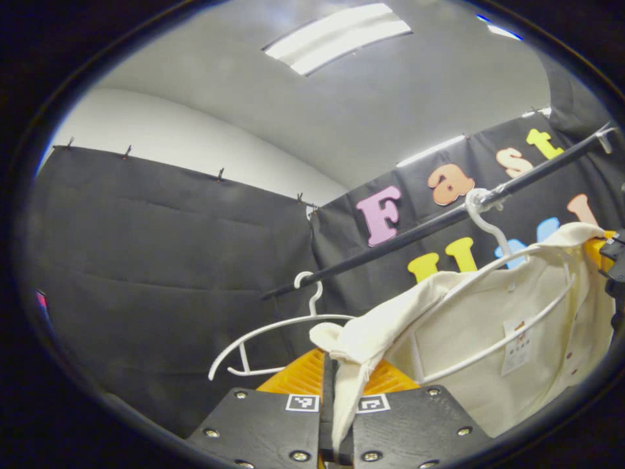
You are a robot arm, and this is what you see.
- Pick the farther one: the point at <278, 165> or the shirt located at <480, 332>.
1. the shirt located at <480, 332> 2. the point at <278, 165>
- 2
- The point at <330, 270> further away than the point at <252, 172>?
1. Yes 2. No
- 2
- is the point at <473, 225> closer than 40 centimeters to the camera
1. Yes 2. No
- 2
